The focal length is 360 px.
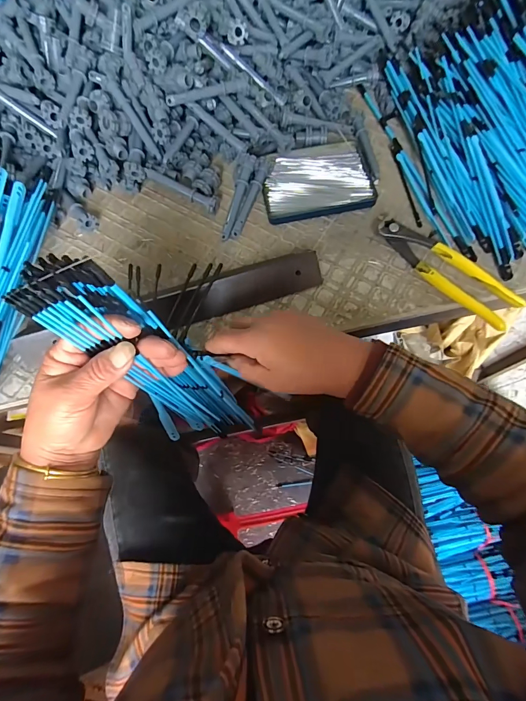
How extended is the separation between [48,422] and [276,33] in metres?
0.52

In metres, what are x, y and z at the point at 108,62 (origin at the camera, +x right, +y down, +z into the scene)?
(-0.175, -0.325, 0.416)

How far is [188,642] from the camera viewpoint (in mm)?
235

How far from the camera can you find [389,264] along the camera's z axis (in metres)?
0.40

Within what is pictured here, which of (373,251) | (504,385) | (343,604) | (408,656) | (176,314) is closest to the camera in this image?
(408,656)

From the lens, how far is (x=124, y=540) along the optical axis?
44.9 centimetres

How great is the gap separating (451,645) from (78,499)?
263mm

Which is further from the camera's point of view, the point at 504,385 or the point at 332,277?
the point at 504,385

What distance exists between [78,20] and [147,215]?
8.97 inches

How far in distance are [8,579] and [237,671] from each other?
0.18 m

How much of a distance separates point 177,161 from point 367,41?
11.37 inches

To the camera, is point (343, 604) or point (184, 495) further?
point (184, 495)

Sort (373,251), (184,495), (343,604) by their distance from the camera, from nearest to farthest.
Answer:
(343,604)
(373,251)
(184,495)

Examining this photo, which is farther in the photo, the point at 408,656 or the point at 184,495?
the point at 184,495

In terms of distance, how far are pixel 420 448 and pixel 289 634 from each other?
0.508ft

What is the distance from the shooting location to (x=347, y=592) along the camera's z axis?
25.6cm

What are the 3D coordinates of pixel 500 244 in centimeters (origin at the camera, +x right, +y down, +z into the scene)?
(25.2, -11.2, 38.9)

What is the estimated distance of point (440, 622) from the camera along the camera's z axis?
0.657 feet

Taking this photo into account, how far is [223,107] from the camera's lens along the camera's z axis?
438 millimetres

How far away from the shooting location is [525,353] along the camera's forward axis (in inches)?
33.77

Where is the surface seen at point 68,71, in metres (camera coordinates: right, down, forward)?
(-0.219, -0.312, 0.411)

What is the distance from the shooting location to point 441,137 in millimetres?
426

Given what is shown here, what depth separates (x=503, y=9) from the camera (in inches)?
16.50
